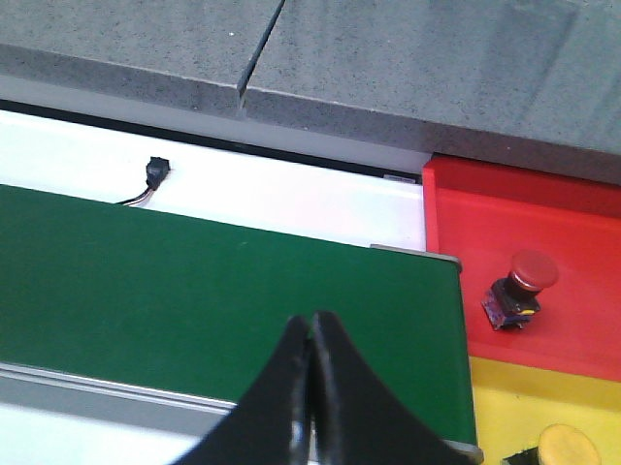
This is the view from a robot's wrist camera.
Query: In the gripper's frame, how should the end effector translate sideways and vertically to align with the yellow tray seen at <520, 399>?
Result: The gripper should go 6.7in to the right and 8.1in down.
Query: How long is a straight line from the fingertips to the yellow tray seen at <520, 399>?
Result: Around 13.7in to the yellow tray seen at <520, 399>.
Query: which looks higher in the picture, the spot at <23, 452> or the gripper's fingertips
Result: In the picture, the gripper's fingertips appear higher than the spot at <23, 452>.
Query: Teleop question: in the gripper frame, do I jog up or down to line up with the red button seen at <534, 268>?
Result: In the gripper's frame, pointing straight at the red button seen at <534, 268> requires the gripper to move down.
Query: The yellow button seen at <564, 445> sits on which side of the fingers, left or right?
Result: The yellow button seen at <564, 445>? right.
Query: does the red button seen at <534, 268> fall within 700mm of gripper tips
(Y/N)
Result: Y.
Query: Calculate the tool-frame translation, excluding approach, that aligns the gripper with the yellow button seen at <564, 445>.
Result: You'd move 6.1in to the right and 6.4in down.
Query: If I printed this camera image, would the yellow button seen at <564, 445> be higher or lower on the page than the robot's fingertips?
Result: In the camera image, the yellow button seen at <564, 445> appears lower than the robot's fingertips.
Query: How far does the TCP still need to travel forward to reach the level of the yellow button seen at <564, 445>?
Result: Approx. 5.3in.
